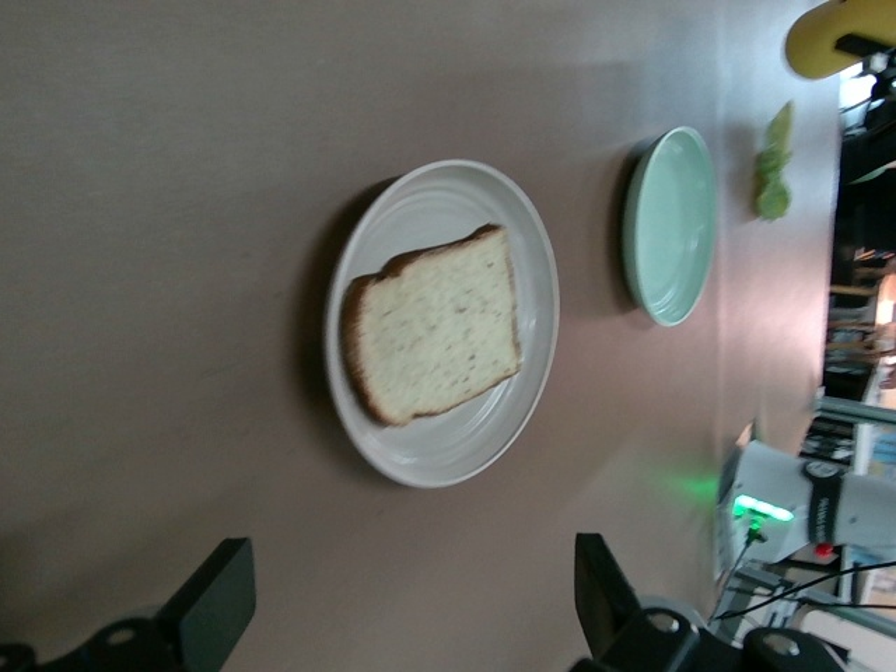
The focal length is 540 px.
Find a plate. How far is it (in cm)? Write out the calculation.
Pixel: (445, 199)
Endpoints: (441, 161), (441, 486)
Apparent span = 486 - 161 = 325 px
Real span: about 19.4 cm
Depth = focal length * real span / apparent span = 540 * 19.4 / 325 = 32.2 cm
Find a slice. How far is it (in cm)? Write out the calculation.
Pixel: (430, 339)
Endpoints: (409, 252), (462, 402)
Apparent span = sqrt((462 - 409)^2 + (402 - 252)^2) = 159 px
Real span: about 10.2 cm
Depth = focal length * real span / apparent span = 540 * 10.2 / 159 = 34.6 cm
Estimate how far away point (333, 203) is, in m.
0.286
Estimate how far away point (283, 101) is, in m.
0.259
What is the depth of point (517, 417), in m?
0.393
